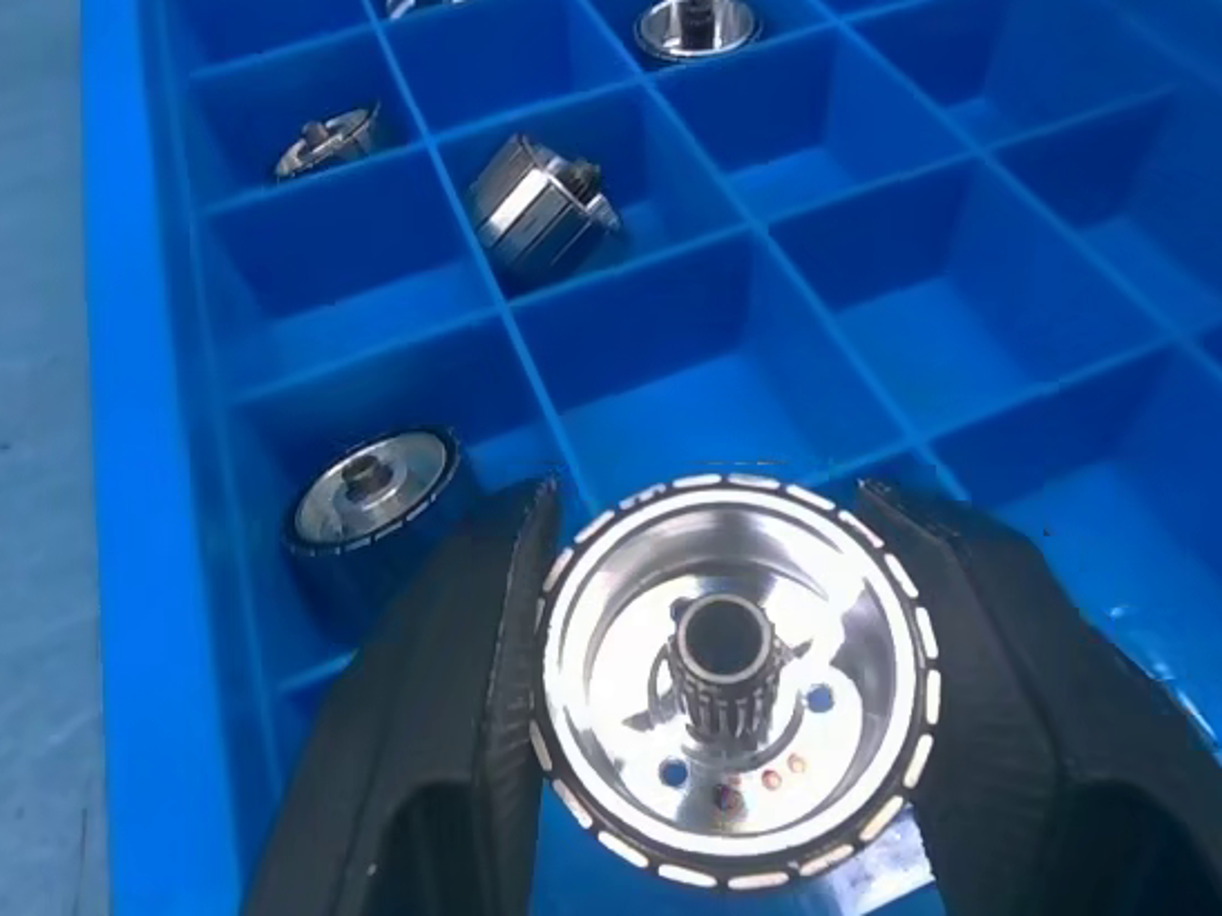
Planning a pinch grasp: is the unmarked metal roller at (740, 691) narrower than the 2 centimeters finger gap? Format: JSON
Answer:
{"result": false}
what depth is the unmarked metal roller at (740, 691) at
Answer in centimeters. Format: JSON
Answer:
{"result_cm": 7.3}
